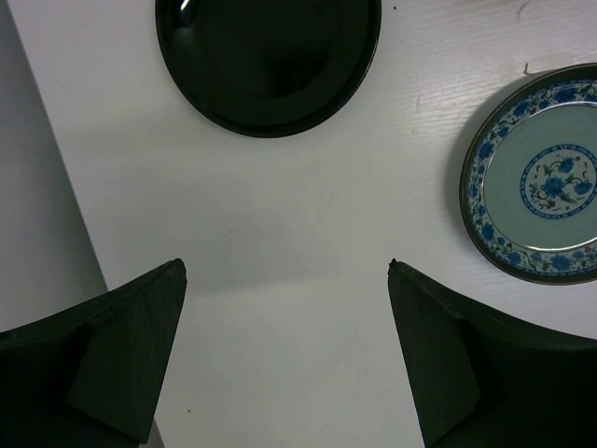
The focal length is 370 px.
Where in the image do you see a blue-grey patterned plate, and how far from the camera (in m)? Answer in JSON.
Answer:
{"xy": [536, 182], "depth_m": 0.261}

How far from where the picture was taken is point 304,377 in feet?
1.086

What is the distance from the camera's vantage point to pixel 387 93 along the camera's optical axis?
258mm

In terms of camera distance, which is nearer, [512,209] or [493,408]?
[493,408]

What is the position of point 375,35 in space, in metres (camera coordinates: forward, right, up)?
(0.235, 0.048, 0.123)

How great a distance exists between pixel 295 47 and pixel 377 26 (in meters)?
0.056

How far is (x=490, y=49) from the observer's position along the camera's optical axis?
0.244 m

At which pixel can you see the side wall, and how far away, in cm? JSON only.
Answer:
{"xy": [38, 215], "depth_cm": 33.6}

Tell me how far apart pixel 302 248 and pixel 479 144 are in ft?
0.493

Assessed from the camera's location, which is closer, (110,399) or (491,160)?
(110,399)

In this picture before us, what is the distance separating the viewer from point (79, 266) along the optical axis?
35.8 cm

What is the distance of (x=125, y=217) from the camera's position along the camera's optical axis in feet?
1.004

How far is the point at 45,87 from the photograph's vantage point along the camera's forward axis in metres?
0.282

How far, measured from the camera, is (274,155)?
0.914ft

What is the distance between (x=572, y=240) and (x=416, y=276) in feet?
0.717

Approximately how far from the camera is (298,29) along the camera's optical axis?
24.5 cm

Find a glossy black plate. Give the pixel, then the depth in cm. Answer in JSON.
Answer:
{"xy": [269, 62], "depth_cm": 25.3}

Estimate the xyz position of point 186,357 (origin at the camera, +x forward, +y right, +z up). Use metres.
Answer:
(0.339, -0.108, -0.123)

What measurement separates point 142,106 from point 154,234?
103mm

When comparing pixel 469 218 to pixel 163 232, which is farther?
pixel 163 232
